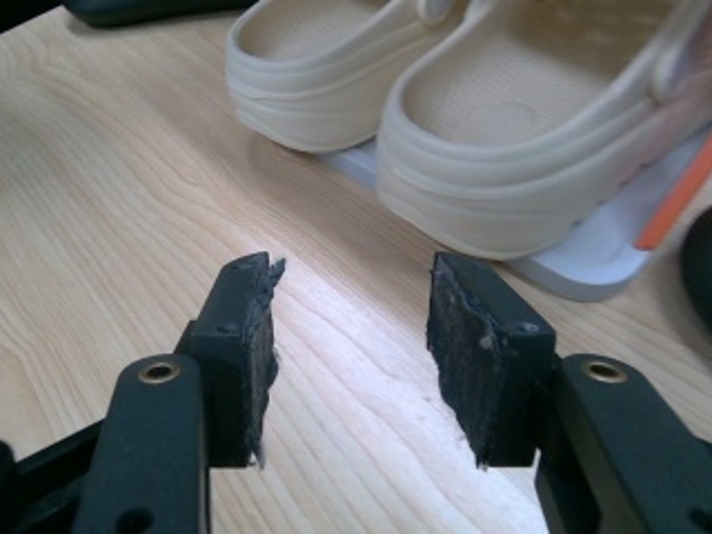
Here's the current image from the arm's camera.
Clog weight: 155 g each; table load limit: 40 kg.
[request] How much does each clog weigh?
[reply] 155 g
[request] Now find how far the spot at 272,110 is from the cream clogs located at 463,123.
[reply] 8.8 centimeters
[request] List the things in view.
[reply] Cream clogs, white board with an orange part, wooden surface, black gripper, dark objects at the edges
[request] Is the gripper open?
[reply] Yes, it's open.
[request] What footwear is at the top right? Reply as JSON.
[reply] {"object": "clogs"}
[request] Need the farther of the spot at 161,383 and the spot at 370,236 from the camera.
[reply] the spot at 370,236
[request] How far off is the cream clogs located at 463,123 from whoever took this picture?
[reply] 21.0 centimeters
